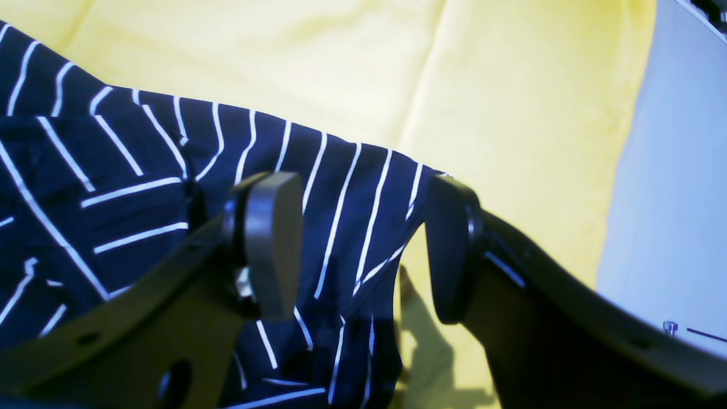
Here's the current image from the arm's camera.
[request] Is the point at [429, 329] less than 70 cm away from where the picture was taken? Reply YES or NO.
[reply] YES
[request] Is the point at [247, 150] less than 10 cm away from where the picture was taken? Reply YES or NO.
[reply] NO
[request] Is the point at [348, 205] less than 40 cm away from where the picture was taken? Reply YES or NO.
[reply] YES
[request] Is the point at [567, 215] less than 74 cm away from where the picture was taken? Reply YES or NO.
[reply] YES
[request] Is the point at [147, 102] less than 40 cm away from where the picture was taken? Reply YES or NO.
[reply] YES
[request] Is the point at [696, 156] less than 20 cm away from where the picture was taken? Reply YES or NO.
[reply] NO
